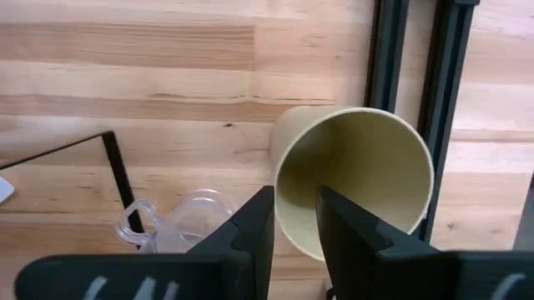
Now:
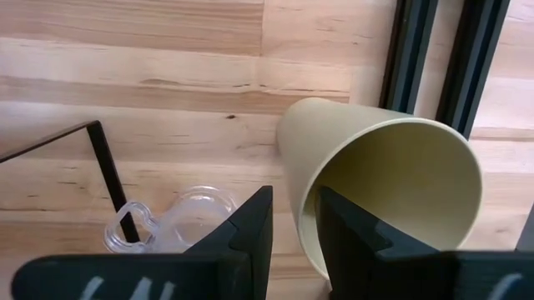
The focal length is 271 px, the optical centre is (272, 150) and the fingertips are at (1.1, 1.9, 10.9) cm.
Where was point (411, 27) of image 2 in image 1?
[386, 40]
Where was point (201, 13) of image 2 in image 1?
[201, 36]
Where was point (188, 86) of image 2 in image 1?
[191, 98]
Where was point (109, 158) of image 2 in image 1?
[121, 164]
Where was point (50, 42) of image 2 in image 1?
[73, 65]
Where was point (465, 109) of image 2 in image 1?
[442, 112]
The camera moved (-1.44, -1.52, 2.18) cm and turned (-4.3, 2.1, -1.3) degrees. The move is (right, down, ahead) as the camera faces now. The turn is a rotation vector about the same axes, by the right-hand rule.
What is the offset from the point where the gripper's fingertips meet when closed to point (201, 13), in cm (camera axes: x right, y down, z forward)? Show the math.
In image 1: (201, 36)
Lens distortion: small
With the camera's turn undone = (201, 36) rotated by (4.3, -2.1, 1.3) degrees = (190, 8)
Parallax in x = 190 − 201 = -11 px
Pixels from centre = 190 − 272 = -82 px
Depth = (focal length × move right − pixels from centre × move ahead) / parallax = (271 × (-1.44) − (-82) × 2.18) / (-11) = (-390.24 − (-178.76)) / (-11) = -211.48 / (-11) = 19.2 cm
Right of the camera = (x − centre x) × depth / focal length = (201 − 272) × 19.2 / 271 = -5.0 cm
Down from the camera = (y − centre y) × depth / focal length = (13 − 150) × 19.2 / 271 = -9.7 cm
Offset = (right, down, depth) − fingertips = (-5.0, -9.7, 19.2) − (1.1, 1.9, 10.9) = (-6.1, -11.6, 8.3) cm
Would closing now pinch that exact spot? no
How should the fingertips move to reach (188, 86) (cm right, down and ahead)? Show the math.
In image 1: (191, 98)
Lens distortion: small
With the camera's turn undone = (191, 98) rotated by (4.3, -2.1, 1.3) degrees = (180, 74)
Parallax in y = 74 − 86 = -12 px
Pixels from centre = 74 − 150 = -76 px
Depth = (focal length × move down − pixels from centre × move ahead) / parallax = (271 × (-1.52) − (-76) × 2.18) / (-12) = (-411.92 − (-165.68)) / (-12) = -246.24 / (-12) = 20.5 cm
Right of the camera = (x − centre x) × depth / focal length = (188 − 272) × 20.5 / 271 = -6.4 cm
Down from the camera = (y − centre y) × depth / focal length = (86 − 150) × 20.5 / 271 = -4.8 cm
Offset = (right, down, depth) − fingertips = (-6.4, -4.8, 20.5) − (1.1, 1.9, 10.9) = (-7.5, -6.7, 9.6) cm
Would closing now pinch that exact spot? no
